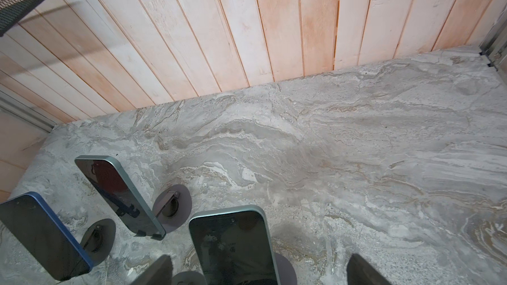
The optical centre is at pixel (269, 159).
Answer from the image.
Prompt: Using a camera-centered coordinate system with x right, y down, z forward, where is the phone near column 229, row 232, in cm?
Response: (-2.8, 6.2, 16.8)

